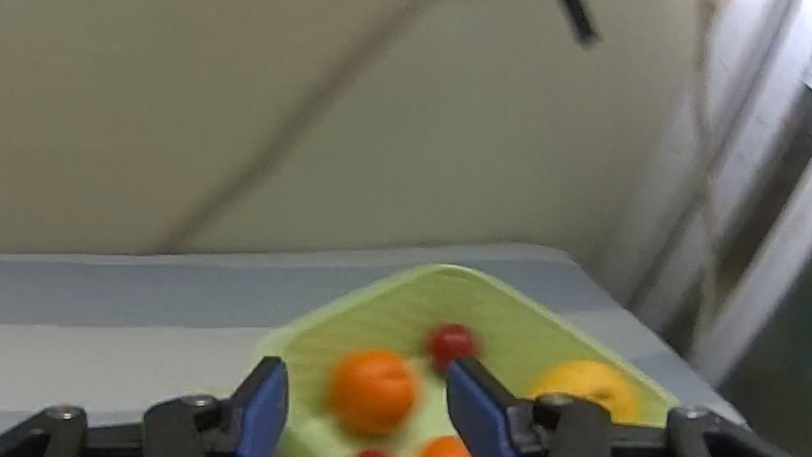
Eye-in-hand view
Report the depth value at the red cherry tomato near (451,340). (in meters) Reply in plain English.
The z-distance from the camera to the red cherry tomato near (451,340) is 0.330 meters.
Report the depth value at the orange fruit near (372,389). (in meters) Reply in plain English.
The z-distance from the camera to the orange fruit near (372,389) is 0.268 meters.
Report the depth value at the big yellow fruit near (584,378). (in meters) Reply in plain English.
The z-distance from the camera to the big yellow fruit near (584,378) is 0.271 meters.
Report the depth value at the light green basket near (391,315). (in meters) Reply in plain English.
The z-distance from the camera to the light green basket near (391,315) is 0.318 meters.
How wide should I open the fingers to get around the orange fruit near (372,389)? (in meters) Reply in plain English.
The estimated width of the orange fruit near (372,389) is 0.040 meters.
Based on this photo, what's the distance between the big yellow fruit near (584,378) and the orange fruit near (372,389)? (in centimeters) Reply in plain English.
The distance from the big yellow fruit near (584,378) to the orange fruit near (372,389) is 9.9 centimeters.
